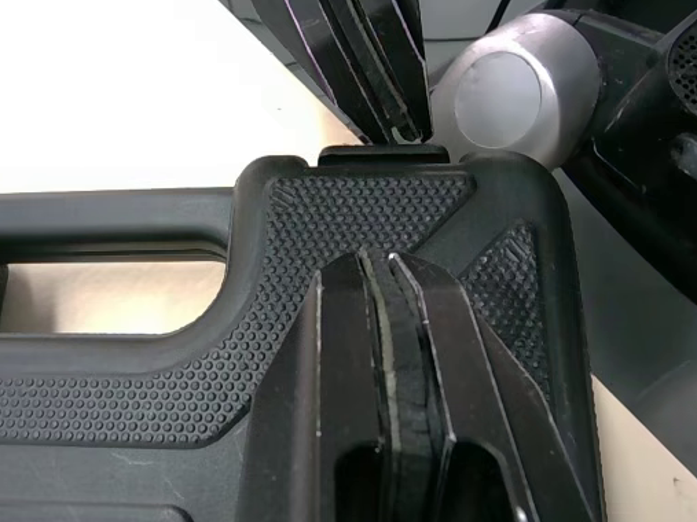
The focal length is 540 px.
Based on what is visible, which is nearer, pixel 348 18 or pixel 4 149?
pixel 348 18

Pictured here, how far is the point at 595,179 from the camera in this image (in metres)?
0.31

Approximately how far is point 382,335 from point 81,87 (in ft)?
0.64

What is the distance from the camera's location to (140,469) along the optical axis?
0.09 meters

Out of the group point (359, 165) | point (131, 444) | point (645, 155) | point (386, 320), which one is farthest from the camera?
point (645, 155)

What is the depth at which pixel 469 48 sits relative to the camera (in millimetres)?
332

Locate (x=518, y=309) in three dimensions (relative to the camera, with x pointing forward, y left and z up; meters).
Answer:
(0.102, -0.032, -0.009)

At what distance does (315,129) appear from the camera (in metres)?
0.18

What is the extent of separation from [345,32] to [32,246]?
0.09 meters

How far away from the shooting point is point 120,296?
16.8cm

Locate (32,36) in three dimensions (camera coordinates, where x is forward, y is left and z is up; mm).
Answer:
(226, 131, 93)

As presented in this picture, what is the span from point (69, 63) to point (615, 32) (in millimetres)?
265

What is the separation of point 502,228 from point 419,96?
0.135 feet

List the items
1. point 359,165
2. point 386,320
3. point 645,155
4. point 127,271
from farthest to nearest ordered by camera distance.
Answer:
point 645,155 > point 127,271 > point 359,165 > point 386,320

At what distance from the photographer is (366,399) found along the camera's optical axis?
5.7 cm

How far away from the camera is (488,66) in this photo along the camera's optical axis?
318mm

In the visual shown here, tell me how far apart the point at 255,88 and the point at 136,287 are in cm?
8.3

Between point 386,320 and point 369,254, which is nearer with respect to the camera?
point 386,320

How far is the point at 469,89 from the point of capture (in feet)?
1.09

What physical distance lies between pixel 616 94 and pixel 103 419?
294 millimetres

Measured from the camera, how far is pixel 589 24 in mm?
296

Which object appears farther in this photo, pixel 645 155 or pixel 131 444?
pixel 645 155

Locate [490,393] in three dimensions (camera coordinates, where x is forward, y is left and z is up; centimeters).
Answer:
(6.0, -1.6, -1.5)
